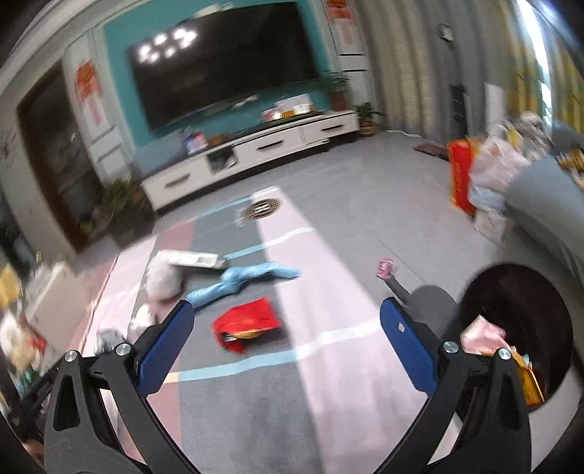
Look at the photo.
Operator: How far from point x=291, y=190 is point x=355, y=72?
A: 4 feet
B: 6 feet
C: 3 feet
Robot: B
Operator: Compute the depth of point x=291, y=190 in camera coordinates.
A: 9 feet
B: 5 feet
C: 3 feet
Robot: B
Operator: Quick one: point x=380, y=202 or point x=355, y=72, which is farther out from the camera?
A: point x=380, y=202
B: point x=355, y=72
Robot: B
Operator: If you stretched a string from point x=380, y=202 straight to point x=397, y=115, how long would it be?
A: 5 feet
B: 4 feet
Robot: A
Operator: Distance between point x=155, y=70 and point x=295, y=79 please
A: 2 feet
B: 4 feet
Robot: B
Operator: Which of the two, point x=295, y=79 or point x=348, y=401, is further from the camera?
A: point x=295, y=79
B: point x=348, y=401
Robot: A
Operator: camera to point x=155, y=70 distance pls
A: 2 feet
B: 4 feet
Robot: B
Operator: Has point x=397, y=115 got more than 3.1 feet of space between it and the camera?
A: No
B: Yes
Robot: B
